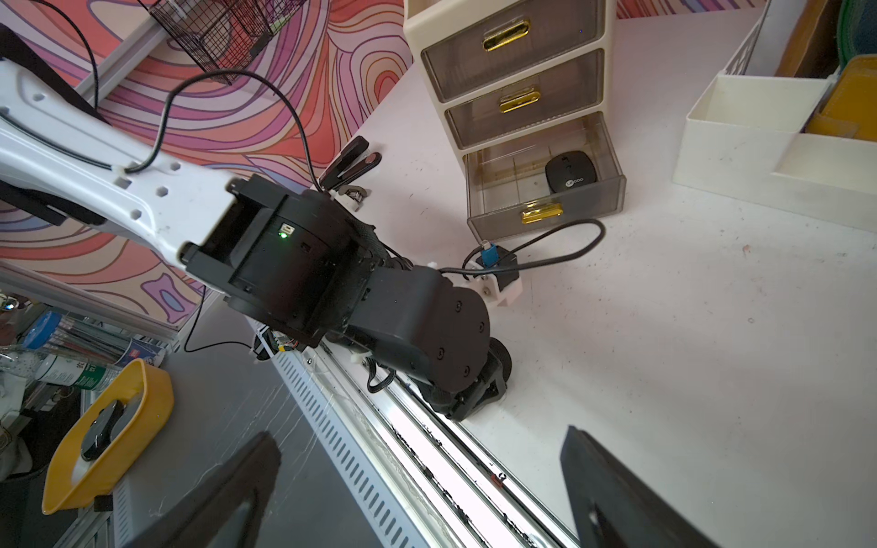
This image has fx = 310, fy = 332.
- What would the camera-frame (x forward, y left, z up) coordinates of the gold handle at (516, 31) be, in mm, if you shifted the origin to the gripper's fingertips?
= (236, -100, 294)
